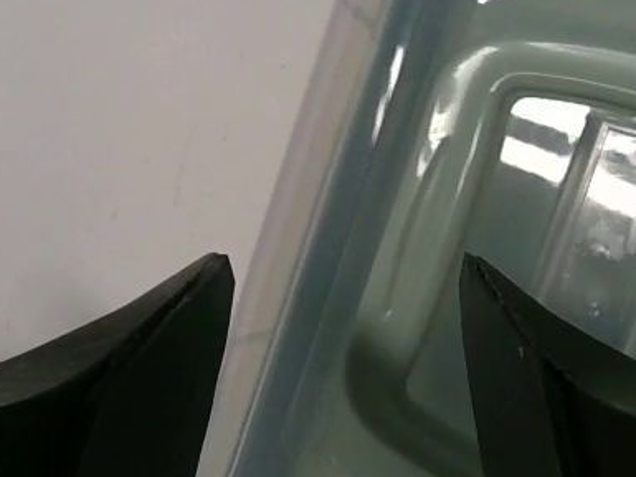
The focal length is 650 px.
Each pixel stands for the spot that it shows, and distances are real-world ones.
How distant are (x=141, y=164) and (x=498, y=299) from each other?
0.431 metres

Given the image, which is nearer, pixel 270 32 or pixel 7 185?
pixel 270 32

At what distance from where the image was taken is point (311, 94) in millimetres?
429

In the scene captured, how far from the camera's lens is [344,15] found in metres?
0.417

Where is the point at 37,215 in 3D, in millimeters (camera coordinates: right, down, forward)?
(-237, -20, 568)

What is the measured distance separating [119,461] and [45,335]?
510 millimetres

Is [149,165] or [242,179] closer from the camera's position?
[242,179]

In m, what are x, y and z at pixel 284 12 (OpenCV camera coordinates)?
(-0.022, -0.156, 0.441)

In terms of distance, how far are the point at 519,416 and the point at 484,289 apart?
0.035 metres

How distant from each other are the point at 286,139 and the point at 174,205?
0.107 m

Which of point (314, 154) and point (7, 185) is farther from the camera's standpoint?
point (7, 185)

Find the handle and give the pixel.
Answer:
(620, 215)

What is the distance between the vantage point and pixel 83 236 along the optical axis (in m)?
0.538

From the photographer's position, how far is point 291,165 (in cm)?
43.7

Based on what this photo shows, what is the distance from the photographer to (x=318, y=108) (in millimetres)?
427

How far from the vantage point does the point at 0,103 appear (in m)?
0.598

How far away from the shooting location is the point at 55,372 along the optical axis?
0.279ft

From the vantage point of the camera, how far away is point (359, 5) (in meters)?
0.412
